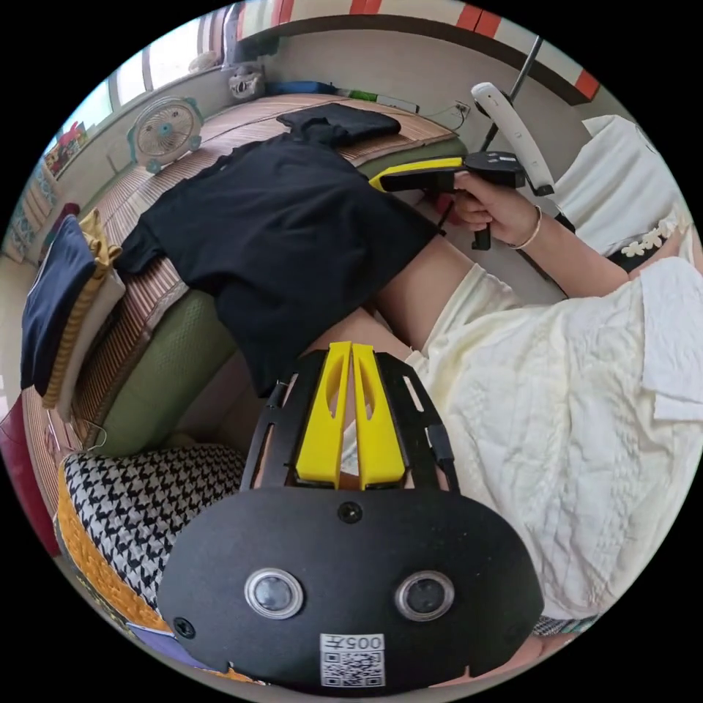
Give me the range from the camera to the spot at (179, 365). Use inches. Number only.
11.5
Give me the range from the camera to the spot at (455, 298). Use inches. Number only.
10.2
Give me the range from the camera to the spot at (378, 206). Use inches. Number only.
10.9
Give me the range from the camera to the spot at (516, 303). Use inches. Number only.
9.8
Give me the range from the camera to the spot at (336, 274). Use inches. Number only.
10.6
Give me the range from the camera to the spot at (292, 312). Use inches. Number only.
10.3
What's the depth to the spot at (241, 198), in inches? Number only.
12.7
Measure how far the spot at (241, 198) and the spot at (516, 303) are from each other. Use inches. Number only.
21.7
